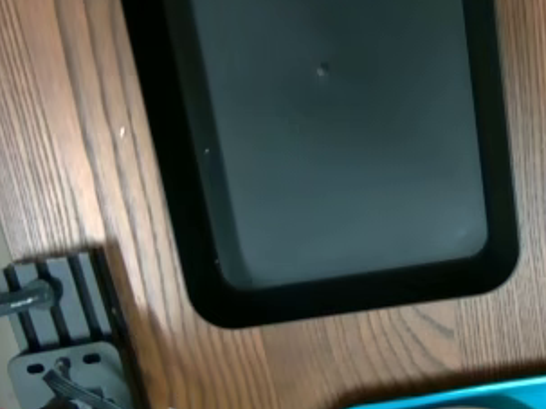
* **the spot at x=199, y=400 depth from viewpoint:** 0.394 meters
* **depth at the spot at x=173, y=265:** 0.379 meters
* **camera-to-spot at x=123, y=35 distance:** 0.358 meters
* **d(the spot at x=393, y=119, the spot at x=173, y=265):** 0.163 meters
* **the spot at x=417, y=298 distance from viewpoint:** 0.345 meters
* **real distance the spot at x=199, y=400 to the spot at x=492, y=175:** 0.239 meters
